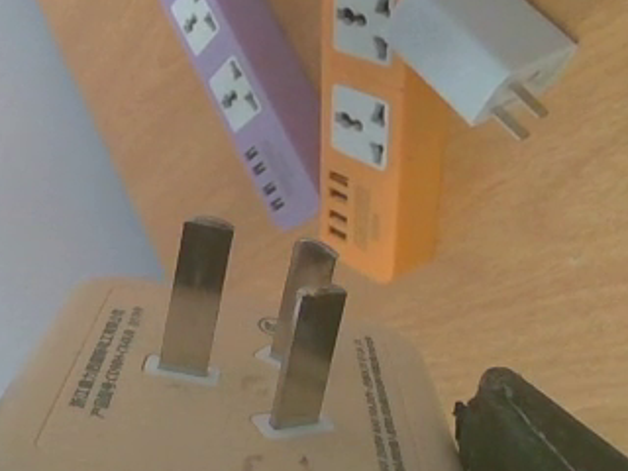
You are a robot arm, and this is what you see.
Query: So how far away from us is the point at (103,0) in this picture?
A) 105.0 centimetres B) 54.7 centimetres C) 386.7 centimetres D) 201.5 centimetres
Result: B) 54.7 centimetres
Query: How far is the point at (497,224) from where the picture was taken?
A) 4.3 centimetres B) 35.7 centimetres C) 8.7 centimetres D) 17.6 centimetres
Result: B) 35.7 centimetres
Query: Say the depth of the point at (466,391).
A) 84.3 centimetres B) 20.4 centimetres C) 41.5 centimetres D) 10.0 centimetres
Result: C) 41.5 centimetres
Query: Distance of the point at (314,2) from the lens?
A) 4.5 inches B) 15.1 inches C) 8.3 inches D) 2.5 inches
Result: B) 15.1 inches
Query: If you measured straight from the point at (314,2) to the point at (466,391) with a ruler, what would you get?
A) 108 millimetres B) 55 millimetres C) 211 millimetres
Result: C) 211 millimetres
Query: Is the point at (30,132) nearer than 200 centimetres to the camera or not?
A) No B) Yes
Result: B) Yes
